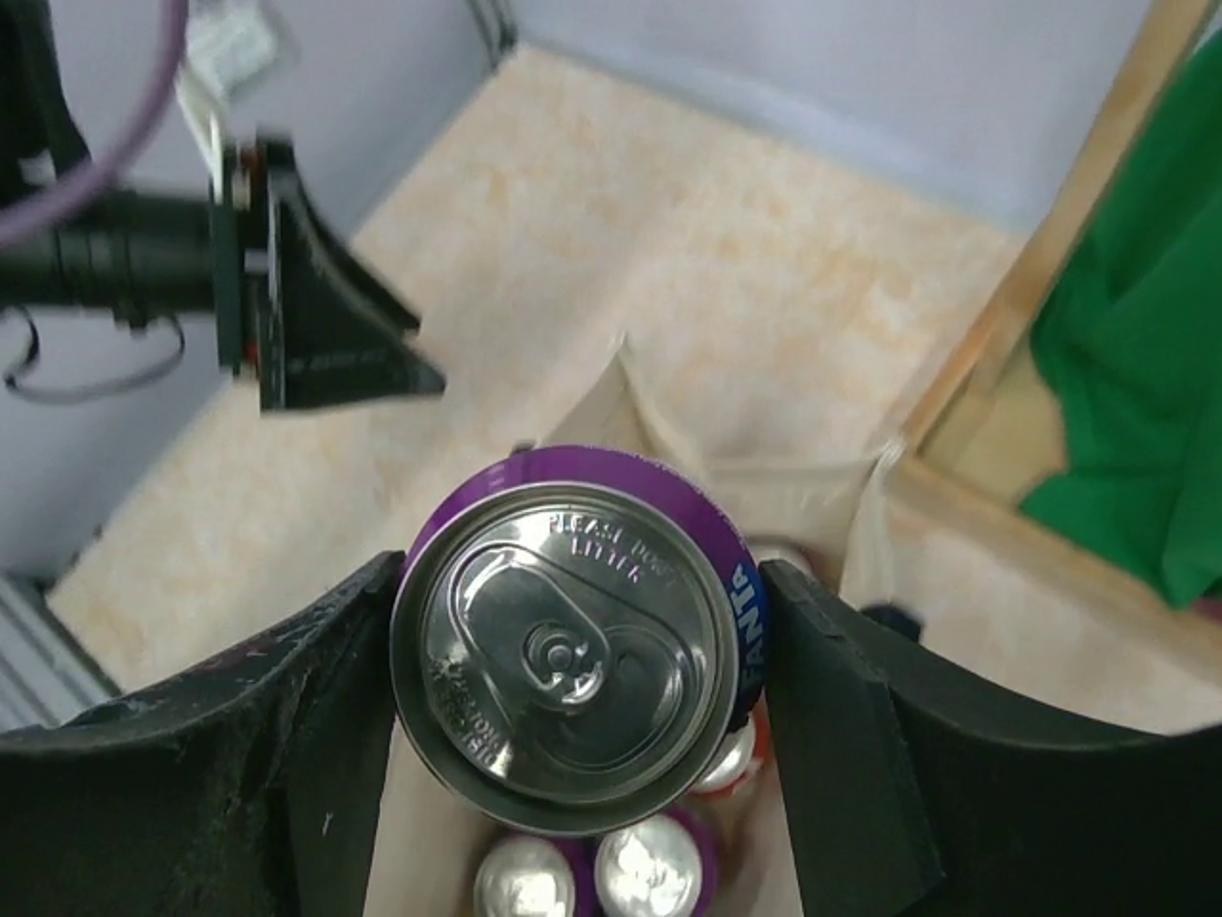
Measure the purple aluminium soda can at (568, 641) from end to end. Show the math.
Actual size ≈ 6.0 cm
Endpoints: (448, 786), (695, 490)
Size in the image = sqrt((695 - 448)^2 + (786 - 490)^2) = 386 px
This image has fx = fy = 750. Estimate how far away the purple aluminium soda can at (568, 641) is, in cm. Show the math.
Depth = focal length * actual size / size in the image = 750 * 6.0 / 386 = 11.7 cm
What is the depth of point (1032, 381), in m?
0.53
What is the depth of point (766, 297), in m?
0.60
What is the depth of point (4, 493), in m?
0.64
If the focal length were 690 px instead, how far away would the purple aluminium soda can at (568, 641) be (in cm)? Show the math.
Depth = focal length * actual size / size in the image = 690 * 6.0 / 386 = 10.7 cm
